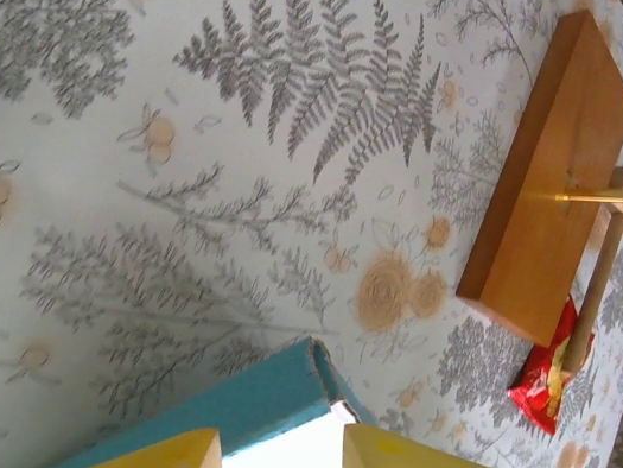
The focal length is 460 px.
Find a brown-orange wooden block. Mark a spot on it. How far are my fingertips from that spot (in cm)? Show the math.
Where the fingertips would meet: pixel (283, 449), depth ~ 9.4 cm
Brown-orange wooden block: pixel (516, 279), depth ~ 31.5 cm
Ahead = object depth - fingertip depth = 31.5 - 9.4 = 22.1 cm
Right of the fingertips ~ 16.4 cm
Down from the fingertips ~ -3.4 cm
Distance = sqrt(ahead**2 + right**2 + down**2) = sqrt(22.1**2 + 16.4**2 + (-3.4)**2) = 27.7 cm
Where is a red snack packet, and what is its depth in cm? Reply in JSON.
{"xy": [538, 389], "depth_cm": 37.7}
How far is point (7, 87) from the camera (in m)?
0.146
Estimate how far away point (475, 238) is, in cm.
30.9
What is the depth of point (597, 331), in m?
0.462
